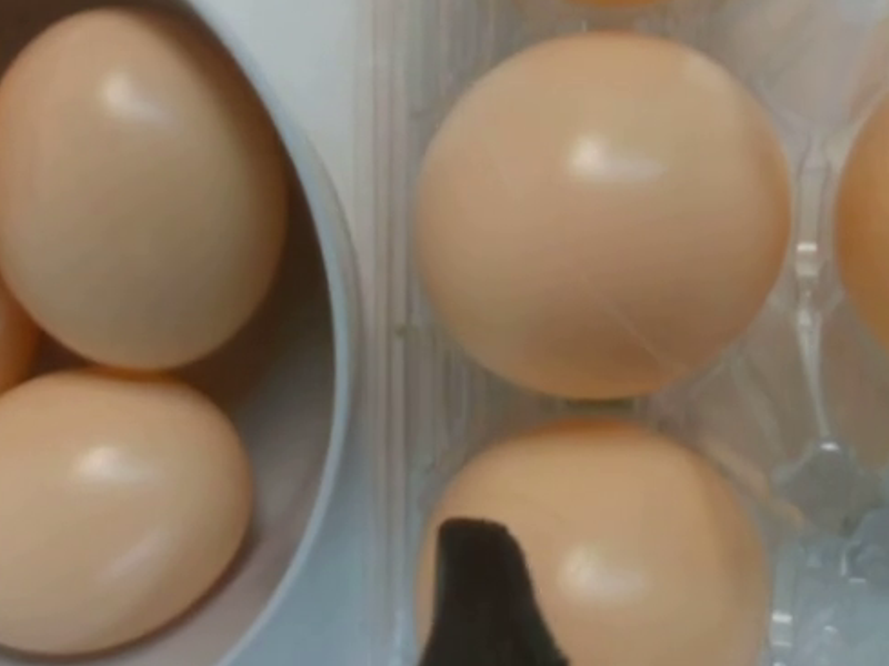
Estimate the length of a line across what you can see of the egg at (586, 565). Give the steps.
Actual span ≈ 4.5 cm
Edges: (447, 486), (757, 662)
Apparent span = sqrt((757 - 447)^2 + (662 - 486)^2) = 356 px
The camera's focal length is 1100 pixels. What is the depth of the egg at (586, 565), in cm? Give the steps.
Distance from the camera = focal length * actual span / apparent span = 1100 * 4.5 / 356 = 13.9 cm
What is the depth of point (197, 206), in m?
0.15
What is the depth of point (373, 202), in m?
0.19
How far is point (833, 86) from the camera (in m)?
0.16
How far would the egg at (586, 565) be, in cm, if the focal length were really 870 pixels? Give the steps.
Distance from the camera = focal length * actual span / apparent span = 870 * 4.5 / 356 = 11.0 cm
